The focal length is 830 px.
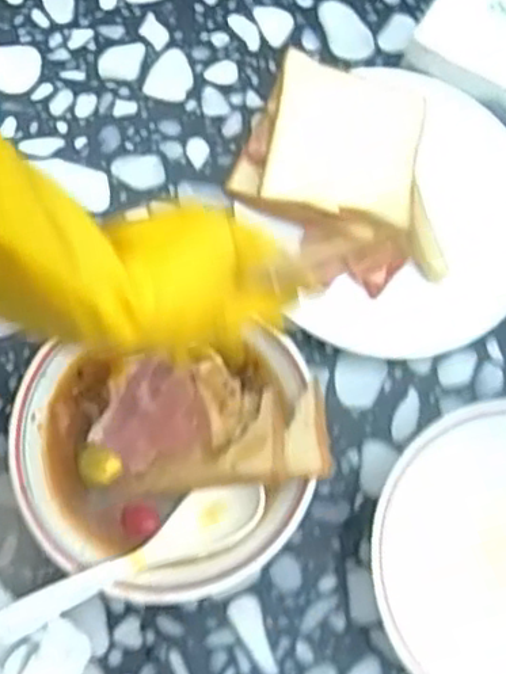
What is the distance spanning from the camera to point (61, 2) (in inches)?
26.34

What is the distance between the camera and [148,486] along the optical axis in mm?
532

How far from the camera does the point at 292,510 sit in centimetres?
52.8

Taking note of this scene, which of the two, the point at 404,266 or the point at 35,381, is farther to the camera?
the point at 404,266

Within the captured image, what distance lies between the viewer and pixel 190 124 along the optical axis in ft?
2.132

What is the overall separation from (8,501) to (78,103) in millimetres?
308

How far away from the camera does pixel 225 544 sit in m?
0.523

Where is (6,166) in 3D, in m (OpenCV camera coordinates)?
(-0.099, -0.068, 0.325)

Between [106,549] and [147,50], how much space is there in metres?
0.392

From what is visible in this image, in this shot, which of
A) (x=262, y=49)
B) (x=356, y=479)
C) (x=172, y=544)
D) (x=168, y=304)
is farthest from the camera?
(x=262, y=49)

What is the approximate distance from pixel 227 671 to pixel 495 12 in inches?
20.01

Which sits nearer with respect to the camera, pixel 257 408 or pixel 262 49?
pixel 257 408

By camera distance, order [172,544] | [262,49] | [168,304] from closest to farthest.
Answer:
[168,304] → [172,544] → [262,49]

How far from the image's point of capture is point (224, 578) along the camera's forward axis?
0.515m

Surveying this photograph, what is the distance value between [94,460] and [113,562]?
6.1 centimetres

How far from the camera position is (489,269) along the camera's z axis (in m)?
0.616

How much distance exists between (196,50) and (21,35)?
0.144 meters

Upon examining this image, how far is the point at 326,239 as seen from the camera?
0.588 meters

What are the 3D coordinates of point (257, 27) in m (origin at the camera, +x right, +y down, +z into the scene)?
(0.003, -0.259, 0.672)

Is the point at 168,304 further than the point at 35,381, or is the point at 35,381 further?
the point at 35,381

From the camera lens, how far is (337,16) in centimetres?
68.0

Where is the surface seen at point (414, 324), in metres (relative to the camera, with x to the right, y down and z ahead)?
(0.118, -0.010, 0.608)

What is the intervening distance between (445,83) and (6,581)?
1.588ft
